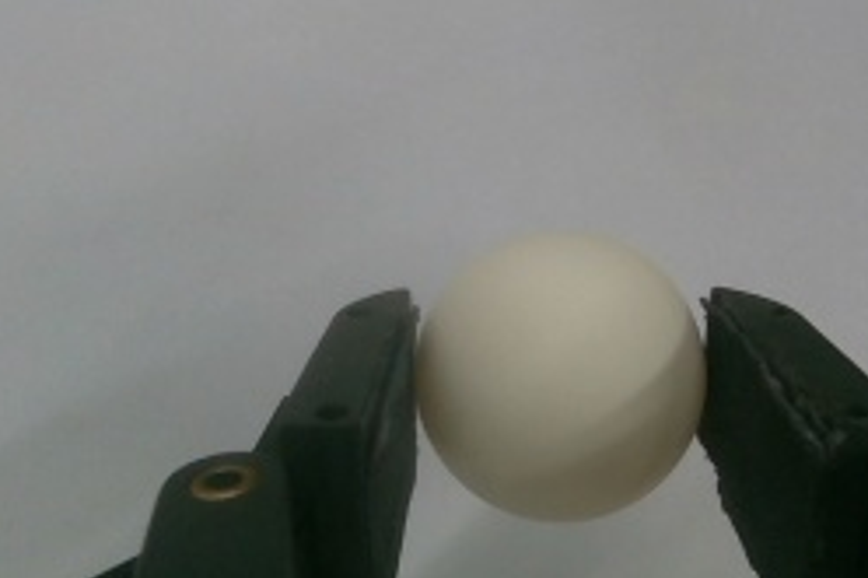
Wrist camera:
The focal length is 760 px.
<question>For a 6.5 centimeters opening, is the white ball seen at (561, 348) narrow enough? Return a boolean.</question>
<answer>true</answer>
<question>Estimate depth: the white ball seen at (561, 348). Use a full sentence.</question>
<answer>The white ball seen at (561, 348) sits 77 millimeters from the camera.</answer>
